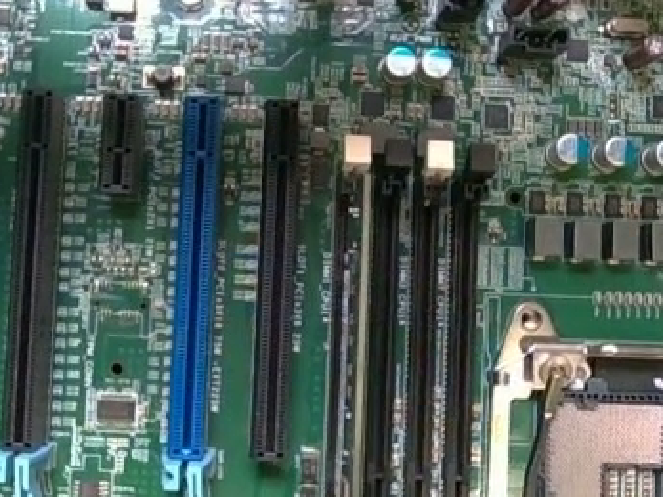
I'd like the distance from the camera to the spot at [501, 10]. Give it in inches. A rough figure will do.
8
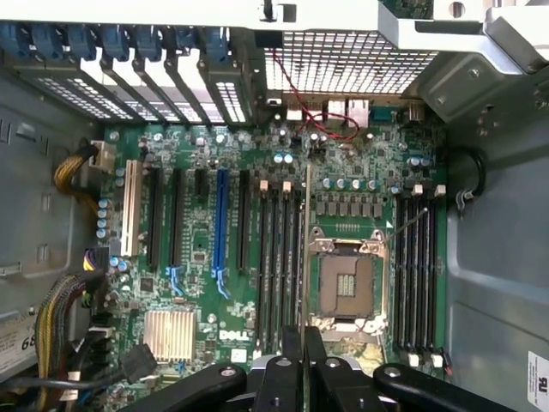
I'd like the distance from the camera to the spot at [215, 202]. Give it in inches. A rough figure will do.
12
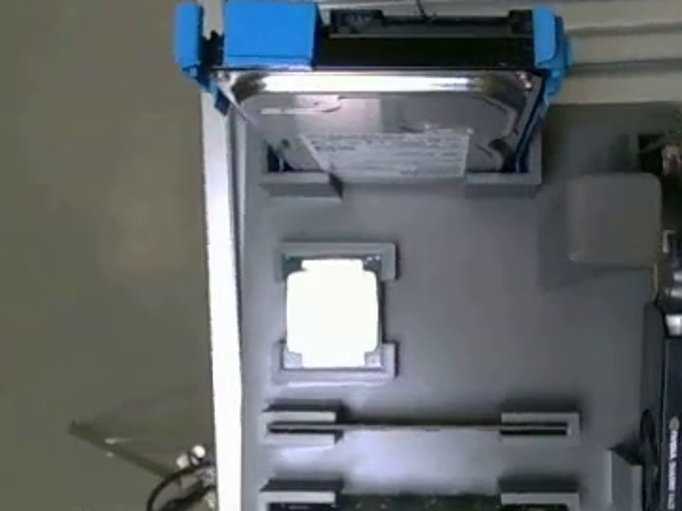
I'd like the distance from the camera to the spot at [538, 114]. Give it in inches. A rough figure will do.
10
